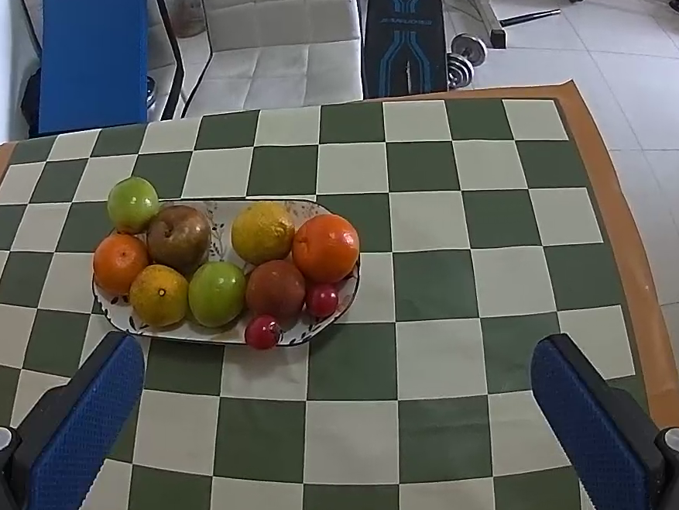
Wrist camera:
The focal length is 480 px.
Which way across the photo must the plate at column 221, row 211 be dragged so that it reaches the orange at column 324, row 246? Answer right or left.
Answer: right
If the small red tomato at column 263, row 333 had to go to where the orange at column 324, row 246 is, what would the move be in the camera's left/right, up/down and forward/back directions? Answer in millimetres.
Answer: 50 millimetres to the right; 70 millimetres up; 35 millimetres forward
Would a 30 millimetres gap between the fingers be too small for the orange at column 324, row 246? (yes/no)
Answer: yes
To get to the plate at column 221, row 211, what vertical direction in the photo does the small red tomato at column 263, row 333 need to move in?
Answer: up
